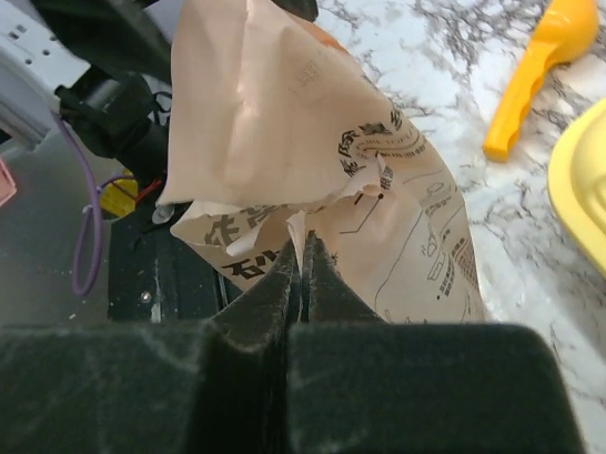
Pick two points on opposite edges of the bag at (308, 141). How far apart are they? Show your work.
True size ≈ 9.1 cm
Edge pixels: (210, 262), (363, 75)
Size in pixels = √((363 − 210)² + (262 − 75)²) = 242 px
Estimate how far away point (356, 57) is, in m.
0.543
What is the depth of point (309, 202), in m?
0.150
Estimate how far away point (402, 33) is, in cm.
53.6
